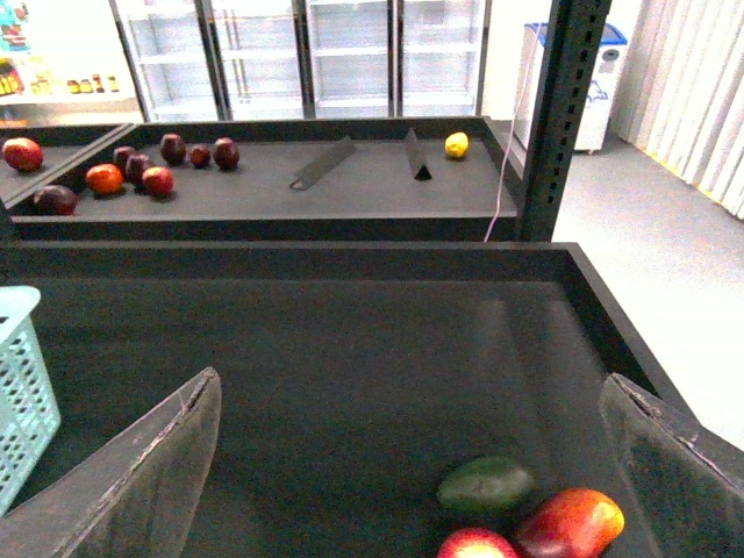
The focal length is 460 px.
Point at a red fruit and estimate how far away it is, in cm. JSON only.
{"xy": [479, 537], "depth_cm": 39.6}
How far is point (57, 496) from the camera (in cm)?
6.4
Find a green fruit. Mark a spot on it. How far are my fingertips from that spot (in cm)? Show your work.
Where the fingertips would meet: pixel (408, 388), depth ≈ 10.0 cm
Green fruit: pixel (489, 485), depth ≈ 46.2 cm
Forward = object depth − fingertip depth = 46.2 − 10.0 = 36.2 cm
Right of the fingertips ≈ 11.0 cm
Down from the fingertips ≈ 17.9 cm
Total distance = √(forward² + right² + down²) = √(36.2² + 11.0² + 17.9²) = 41.9 cm
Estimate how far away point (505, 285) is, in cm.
83.8
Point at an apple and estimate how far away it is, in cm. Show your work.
Position in the image: (21, 151)
Edge pixels: (22, 137), (22, 171)
Size in pixels = 171 − 137 = 34 px
Physical size ≈ 10.0 cm
Distance = focal length × physical size / size in pixels = 460 × 10.0 / 34 = 135.3 cm
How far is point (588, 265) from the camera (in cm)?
77.5
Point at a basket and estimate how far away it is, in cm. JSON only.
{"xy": [29, 413], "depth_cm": 49.9}
